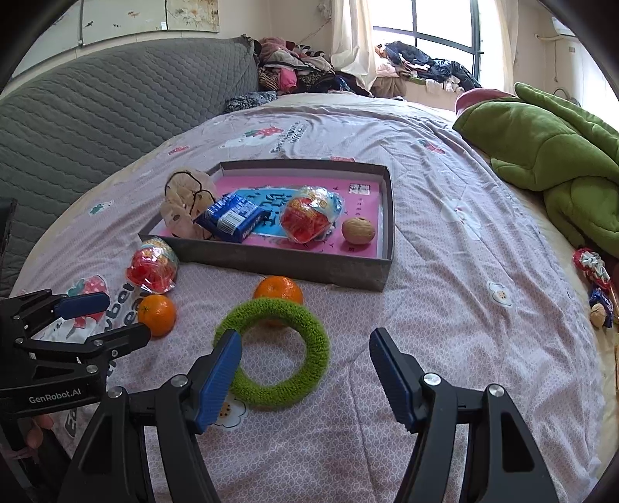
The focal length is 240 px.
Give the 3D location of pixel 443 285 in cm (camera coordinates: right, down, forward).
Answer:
(13.0, 1.4, 20.1)

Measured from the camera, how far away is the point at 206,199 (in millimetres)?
265

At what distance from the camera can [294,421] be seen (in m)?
0.133

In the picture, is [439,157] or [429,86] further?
[429,86]

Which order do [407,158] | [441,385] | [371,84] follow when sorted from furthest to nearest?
[371,84] → [407,158] → [441,385]

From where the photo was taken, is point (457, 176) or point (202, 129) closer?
point (457, 176)

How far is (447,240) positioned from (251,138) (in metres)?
0.540

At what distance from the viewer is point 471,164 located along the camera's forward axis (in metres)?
0.398

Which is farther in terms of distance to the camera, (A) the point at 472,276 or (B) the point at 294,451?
(A) the point at 472,276

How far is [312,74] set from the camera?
1.427 m

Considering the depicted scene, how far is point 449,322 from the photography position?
17.4cm

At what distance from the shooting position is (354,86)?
167.5cm

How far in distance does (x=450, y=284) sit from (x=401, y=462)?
16.4 cm

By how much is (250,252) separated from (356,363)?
13.3cm

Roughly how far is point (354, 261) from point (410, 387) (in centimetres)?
13.0

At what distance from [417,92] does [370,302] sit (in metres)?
2.824

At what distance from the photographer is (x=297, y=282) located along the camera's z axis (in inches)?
8.60

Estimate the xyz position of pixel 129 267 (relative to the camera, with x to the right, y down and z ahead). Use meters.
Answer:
(-0.179, -0.003, 0.190)

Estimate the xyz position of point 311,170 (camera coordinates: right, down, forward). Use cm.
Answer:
(0.7, -16.6, 36.7)

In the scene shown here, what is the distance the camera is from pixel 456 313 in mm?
179

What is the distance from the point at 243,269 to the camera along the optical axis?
0.233 meters

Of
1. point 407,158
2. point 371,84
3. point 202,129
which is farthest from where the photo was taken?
point 371,84

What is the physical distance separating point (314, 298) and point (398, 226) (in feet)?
0.482
